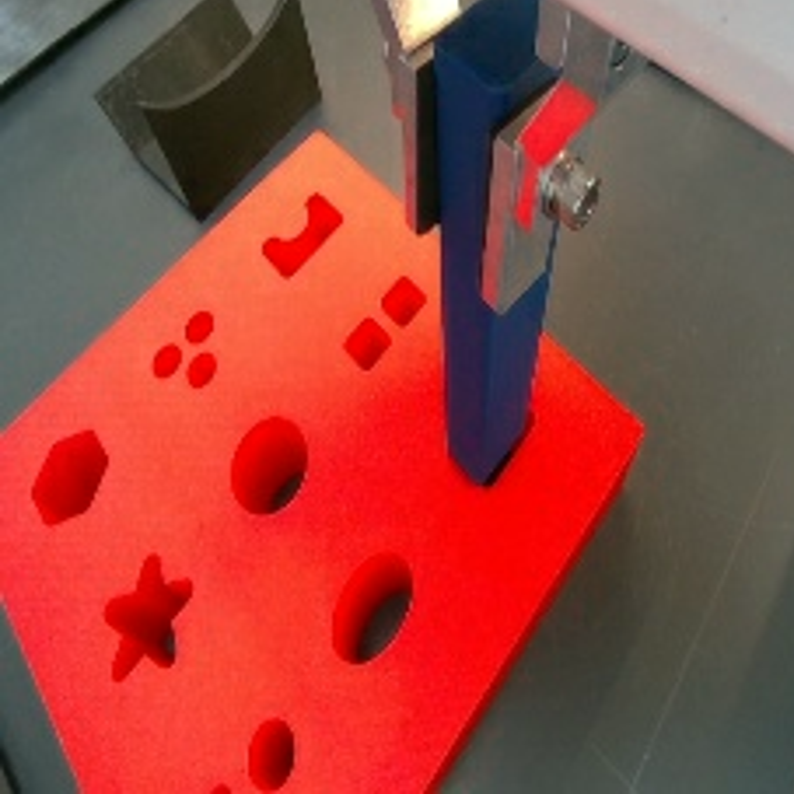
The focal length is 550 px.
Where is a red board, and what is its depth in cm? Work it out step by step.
Position in the image: (183, 620)
Endpoints: (84, 353), (477, 712)
Span in pixels = sqrt((477 - 84)**2 + (712 - 353)**2) = 532 px
Real span ~ 23.3 cm
Depth = focal length * real span / span in pixels = 550 * 23.3 / 532 = 24.1 cm
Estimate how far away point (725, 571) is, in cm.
25.8
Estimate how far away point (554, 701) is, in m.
0.24
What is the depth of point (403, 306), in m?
0.29
